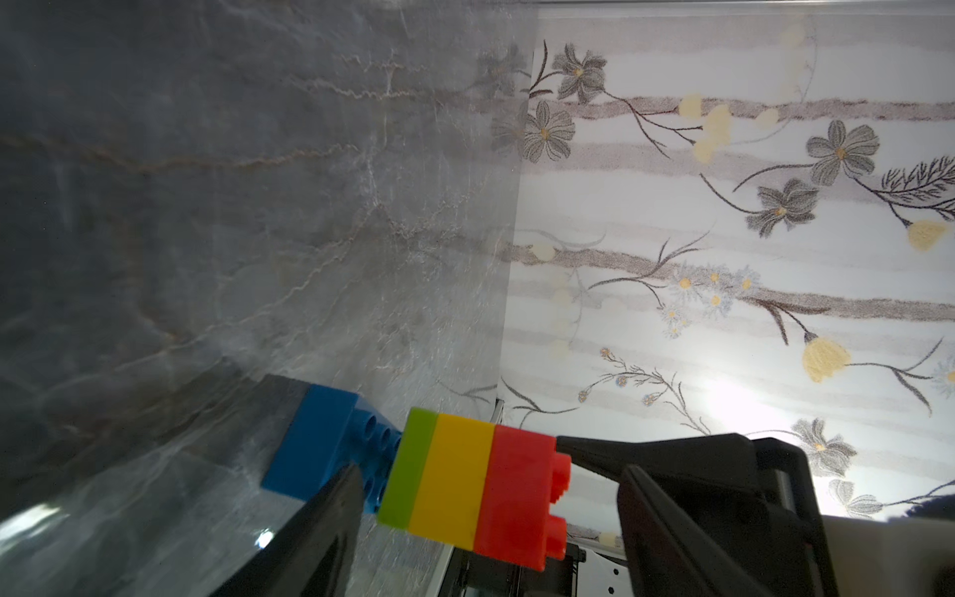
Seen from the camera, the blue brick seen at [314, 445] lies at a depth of 108 mm.
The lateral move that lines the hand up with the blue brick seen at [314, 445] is 55 mm left.
